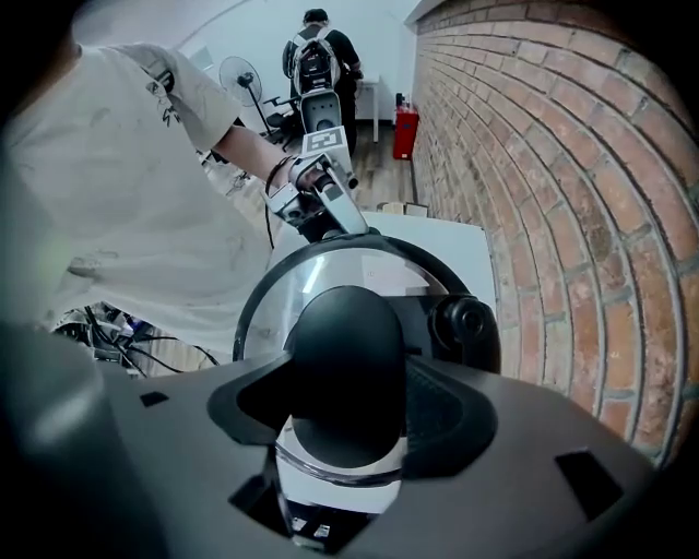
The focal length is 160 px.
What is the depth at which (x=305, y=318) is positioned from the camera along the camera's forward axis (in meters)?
0.10

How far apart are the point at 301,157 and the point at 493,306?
475 mm

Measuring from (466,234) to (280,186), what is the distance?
452 millimetres

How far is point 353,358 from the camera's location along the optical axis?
91 millimetres

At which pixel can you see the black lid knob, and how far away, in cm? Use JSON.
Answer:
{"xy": [347, 344], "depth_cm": 9.4}

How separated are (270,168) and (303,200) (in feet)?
0.37

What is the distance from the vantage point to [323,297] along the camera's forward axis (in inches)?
4.01

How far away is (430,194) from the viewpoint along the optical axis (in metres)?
0.90

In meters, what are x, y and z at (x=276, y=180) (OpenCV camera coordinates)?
(-0.120, -0.156, 0.238)

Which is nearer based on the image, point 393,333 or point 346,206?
point 393,333

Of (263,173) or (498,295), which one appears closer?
(263,173)

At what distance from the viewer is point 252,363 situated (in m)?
0.08

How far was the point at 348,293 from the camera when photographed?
10.2 cm

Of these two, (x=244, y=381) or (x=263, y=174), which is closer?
(x=244, y=381)

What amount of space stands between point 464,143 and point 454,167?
115 millimetres

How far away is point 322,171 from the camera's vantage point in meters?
0.19

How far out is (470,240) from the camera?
0.38 m

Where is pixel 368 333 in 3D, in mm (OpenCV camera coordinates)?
(11, 35, 95)
